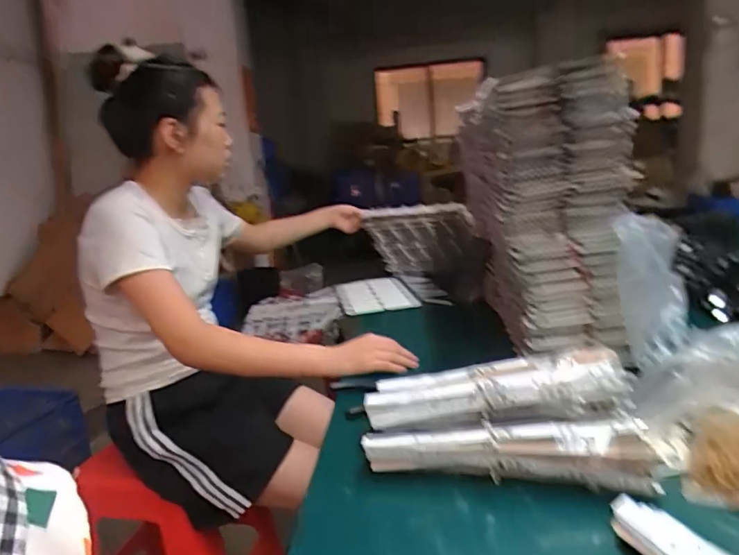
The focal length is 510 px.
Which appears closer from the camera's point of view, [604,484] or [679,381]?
[604,484]

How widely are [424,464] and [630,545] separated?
0.199 metres

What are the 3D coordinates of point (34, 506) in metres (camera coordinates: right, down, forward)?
(-0.142, 0.097, 0.215)

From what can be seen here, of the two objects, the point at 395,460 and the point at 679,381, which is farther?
the point at 679,381

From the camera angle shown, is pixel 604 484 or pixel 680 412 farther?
pixel 680 412

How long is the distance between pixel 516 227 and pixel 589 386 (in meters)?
0.336

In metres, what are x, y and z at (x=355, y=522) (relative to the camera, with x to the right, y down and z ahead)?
(-0.013, 0.237, 0.494)

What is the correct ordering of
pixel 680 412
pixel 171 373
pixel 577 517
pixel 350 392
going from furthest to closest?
pixel 171 373, pixel 350 392, pixel 680 412, pixel 577 517

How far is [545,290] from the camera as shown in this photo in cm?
80.0

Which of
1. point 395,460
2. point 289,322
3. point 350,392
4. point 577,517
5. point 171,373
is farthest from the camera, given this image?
point 289,322

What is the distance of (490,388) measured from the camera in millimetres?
574

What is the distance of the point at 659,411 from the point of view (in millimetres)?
634

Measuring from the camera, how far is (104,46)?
895 millimetres

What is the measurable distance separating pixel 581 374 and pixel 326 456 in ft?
1.010

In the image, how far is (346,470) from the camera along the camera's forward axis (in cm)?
58.1

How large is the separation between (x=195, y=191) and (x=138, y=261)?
1.076ft

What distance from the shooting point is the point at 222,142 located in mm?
981

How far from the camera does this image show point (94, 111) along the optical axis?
978 mm

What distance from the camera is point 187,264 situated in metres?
1.022

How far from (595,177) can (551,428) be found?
411mm

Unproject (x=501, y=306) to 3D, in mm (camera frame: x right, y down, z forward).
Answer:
(278, 62, 1074)

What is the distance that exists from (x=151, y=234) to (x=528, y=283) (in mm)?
641

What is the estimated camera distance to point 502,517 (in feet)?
1.596
